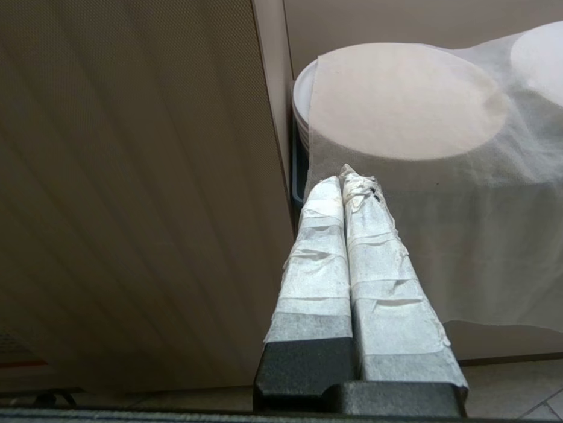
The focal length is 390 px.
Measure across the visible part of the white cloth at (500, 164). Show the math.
Real size ≈ 39.0 cm
Endpoints: (500, 38), (500, 324)
Size in the image = 324 − 38 = 286 px
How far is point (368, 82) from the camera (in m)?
0.464
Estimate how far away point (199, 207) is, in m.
0.357
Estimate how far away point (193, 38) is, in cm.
24.8
